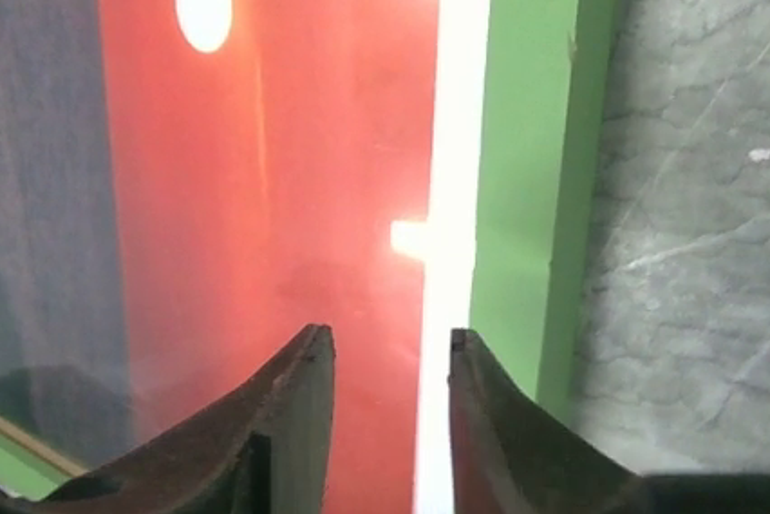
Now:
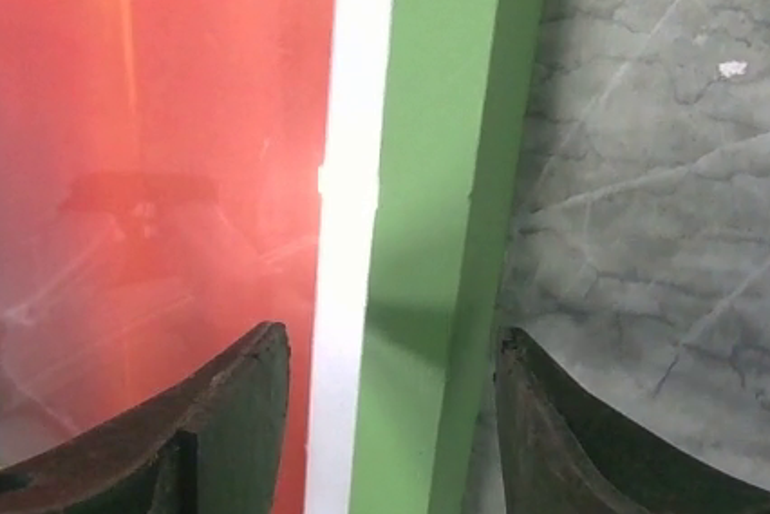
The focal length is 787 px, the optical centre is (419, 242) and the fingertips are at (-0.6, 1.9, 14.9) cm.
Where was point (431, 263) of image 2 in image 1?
[519, 318]
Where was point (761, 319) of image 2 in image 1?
out of view
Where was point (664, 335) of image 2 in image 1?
[718, 374]
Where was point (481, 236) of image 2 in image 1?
[560, 293]
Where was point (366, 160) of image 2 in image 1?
[463, 232]
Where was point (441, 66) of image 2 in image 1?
[523, 159]
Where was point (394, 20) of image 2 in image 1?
[484, 124]
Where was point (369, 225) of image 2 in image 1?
[467, 286]
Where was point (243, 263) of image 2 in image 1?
[357, 323]
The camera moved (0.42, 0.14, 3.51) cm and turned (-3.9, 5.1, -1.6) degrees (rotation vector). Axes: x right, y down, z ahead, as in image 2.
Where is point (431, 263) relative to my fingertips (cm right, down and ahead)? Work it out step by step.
In image 1: (519, 318)
Lens distortion: small
Corrected for the turn = (519, 318) rotated by (3.9, -5.1, 1.6) degrees = (447, 266)
Shift in x = 447 - 431 = 16 px
Pixels from centre = 447 - 419 = 28 px
Depth = (focal length · move right - pixels from centre · move ahead) / shift = (787 · 0.42 - 28 · 3.51) / 16 = (330.54 - 98.28) / 16 = 232.26 / 16 = 14.5 cm
Right of the camera = (x - centre x) · depth / focal length = (431 - 419) · 14.5 / 787 = 0.2 cm
Down from the camera = (y - centre y) · depth / focal length = (263 - 242) · 14.5 / 787 = 0.4 cm
Offset = (right, down, depth) - fingertips = (0.2, 0.4, 14.5) - (-0.6, 1.9, 14.9) = (0.8, -1.5, -0.4) cm
If I closed now, would that point be between the fingertips? maybe
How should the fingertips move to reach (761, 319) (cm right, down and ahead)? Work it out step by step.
In image 1: out of view, so can't triangulate
Depth ≈ 14.0 cm
Right of the camera = (x - centre x) · depth / focal length = (761 - 419) · 14.0 / 787 = 6.1 cm
Down from the camera = (y - centre y) · depth / focal length = (319 - 242) · 14.0 / 787 = 1.4 cm
Offset = (right, down, depth) - fingertips = (6.1, 1.4, 14.0) - (-0.6, 1.9, 14.9) = (6.7, -0.5, -0.9) cm
If I closed now, would that point be between the fingertips? no
